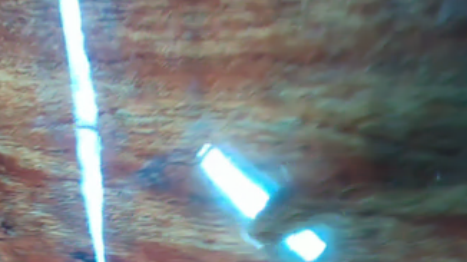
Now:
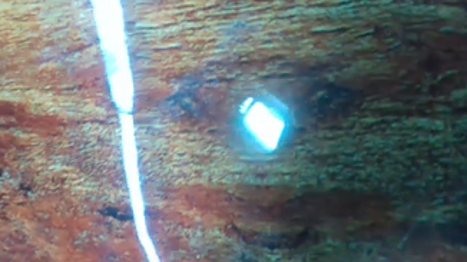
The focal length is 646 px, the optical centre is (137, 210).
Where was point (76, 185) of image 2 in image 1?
[52, 230]
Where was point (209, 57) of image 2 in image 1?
[175, 145]
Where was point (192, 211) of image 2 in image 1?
out of view
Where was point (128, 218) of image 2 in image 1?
out of view
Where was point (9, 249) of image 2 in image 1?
out of view
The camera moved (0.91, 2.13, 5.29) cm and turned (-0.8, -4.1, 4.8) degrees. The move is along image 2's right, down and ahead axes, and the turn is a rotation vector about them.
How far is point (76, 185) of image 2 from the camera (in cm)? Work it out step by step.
Same point in image 1: (52, 230)
Lens distortion: small
With the camera's turn undone = (52, 230) rotated by (0.8, 4.1, -4.8) degrees = (100, 226)
Disparity in y = 226 - 185 = 41 px
Pixels from centre = 226 - 210 = 16 px
Depth = (focal length * move down - pixels from centre * move ahead) / disparity = (646 * 2.13 - 16 * 5.29) / 41 = (1375.98 - 84.64) / 41 = 1291.34 / 41 = 31.5 cm
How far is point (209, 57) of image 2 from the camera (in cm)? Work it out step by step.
Same point in image 1: (175, 145)
Lens distortion: small
With the camera's turn undone = (175, 145) rotated by (0.8, 4.1, -4.8) degrees = (216, 131)
Disparity in y = 131 - 57 = 74 px
Pixels from centre = 131 - 210 = -79 px
Depth = (focal length * move down - pixels from centre * move ahead) / disparity = (646 * 2.13 - (-79) * 5.29) / 74 = (1375.98 - (-417.91)) / 74 = 1793.89 / 74 = 24.2 cm
